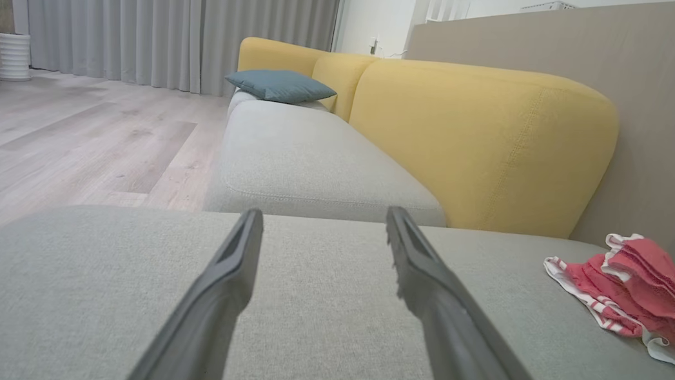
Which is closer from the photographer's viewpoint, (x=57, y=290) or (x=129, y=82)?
(x=57, y=290)

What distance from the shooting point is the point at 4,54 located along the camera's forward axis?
86.71 inches

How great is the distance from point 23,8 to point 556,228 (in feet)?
14.20

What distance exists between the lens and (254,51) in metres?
2.65

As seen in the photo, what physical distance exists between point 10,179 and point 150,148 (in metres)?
0.62

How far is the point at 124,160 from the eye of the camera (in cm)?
142.1

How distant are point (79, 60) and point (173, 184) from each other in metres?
2.91

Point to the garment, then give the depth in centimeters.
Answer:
(637,293), 36.6 centimeters

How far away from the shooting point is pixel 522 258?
501 mm

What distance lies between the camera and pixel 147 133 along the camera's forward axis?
184.2 cm

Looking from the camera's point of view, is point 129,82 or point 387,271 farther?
point 129,82

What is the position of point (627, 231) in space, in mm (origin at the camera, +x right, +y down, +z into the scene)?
(658, 94, 719)

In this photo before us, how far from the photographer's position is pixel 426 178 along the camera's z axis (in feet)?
3.11

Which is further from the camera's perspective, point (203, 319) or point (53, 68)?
point (53, 68)

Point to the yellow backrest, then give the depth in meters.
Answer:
(476, 137), 0.776 meters

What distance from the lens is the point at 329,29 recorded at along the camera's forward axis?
3543mm

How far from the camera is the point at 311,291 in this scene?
1.065ft

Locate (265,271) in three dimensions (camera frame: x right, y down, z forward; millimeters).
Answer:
(-78, 90, 341)

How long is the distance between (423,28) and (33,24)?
3.66 m
